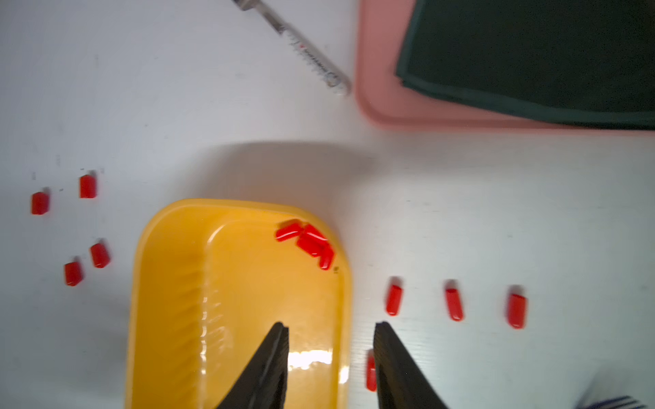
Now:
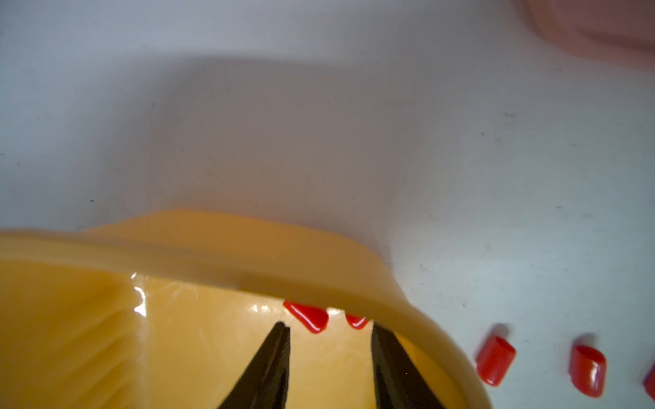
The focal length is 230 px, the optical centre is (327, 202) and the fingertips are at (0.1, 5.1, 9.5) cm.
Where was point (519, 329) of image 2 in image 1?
[408, 280]
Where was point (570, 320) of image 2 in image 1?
[438, 273]
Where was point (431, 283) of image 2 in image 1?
[354, 251]
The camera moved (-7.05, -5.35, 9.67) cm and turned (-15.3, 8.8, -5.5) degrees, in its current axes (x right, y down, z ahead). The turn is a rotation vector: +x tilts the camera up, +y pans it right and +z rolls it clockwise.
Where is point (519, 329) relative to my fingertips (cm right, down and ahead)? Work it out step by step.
In image 1: (408, 280)
Lens distortion: small
Without the rotation = (408, 280) rotated by (15.3, -8.8, 5.5) degrees = (362, 219)
Parallax in x = 362 - 519 = -157 px
Pixels from centre = 362 - 327 = 35 px
Depth = (focal length · move right - pixels from centre · move ahead) / parallax = (230 · (-7.05) - 35 · 9.67) / (-157) = (-1621.5 - 338.45) / (-157) = -1959.95 / (-157) = 12.5 cm
Right of the camera ≈ 10.5 cm
Down from the camera ≈ 6.4 cm
From the fingertips = (right, down, depth) - fingertips = (10.5, 6.4, 12.5) - (0.1, 5.1, 9.5) = (10.4, 1.3, 3.0) cm
Between the fingers? no
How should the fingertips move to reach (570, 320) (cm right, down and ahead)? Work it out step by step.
In image 1: (438, 273)
Lens distortion: small
Without the rotation = (438, 273) rotated by (15.3, -8.8, 5.5) degrees = (389, 215)
Parallax in x = 389 - 570 = -181 px
Pixels from centre = 389 - 327 = 62 px
Depth = (focal length · move right - pixels from centre · move ahead) / parallax = (230 · (-7.05) - 62 · 9.67) / (-181) = (-1621.5 - 599.54) / (-181) = -2221.04 / (-181) = 12.3 cm
Right of the camera ≈ 13.0 cm
Down from the camera ≈ 5.9 cm
From the fingertips = (right, down, depth) - fingertips = (13.0, 5.9, 12.3) - (0.1, 5.1, 9.5) = (12.9, 0.8, 2.8) cm
Between the fingers? no
